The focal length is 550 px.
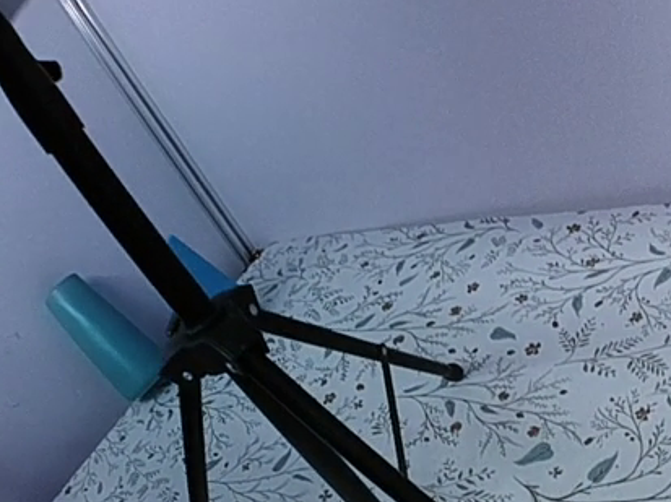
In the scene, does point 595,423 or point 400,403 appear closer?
point 595,423

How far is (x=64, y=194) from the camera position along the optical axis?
0.853 m

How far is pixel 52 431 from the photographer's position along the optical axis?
79.5 cm

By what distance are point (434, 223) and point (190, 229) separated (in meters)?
0.479

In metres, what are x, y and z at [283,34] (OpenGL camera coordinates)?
(-0.071, 0.302, -0.733)

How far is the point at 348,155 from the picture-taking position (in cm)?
81.9

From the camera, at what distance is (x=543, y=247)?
0.634 metres

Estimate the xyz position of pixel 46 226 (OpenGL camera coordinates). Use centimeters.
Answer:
(-47.2, 4.5, -82.3)

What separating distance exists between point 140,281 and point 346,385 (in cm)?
49.7

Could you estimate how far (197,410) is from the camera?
0.956 ft

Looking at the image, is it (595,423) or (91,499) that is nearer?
(595,423)

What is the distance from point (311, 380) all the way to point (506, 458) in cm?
28.9

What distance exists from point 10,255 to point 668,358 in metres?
0.885

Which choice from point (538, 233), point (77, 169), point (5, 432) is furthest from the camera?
point (5, 432)

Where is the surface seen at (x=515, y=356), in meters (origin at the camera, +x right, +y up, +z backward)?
(0.179, -0.103, -0.522)

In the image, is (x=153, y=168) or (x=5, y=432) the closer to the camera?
(x=5, y=432)

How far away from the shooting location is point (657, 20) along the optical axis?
468 mm

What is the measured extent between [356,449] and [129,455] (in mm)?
580

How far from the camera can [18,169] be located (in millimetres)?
793

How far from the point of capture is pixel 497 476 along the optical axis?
16.61 inches

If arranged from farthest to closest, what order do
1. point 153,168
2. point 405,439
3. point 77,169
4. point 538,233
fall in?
point 153,168
point 538,233
point 405,439
point 77,169

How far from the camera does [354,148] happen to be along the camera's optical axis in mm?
805

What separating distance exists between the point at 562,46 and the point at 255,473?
1.897ft
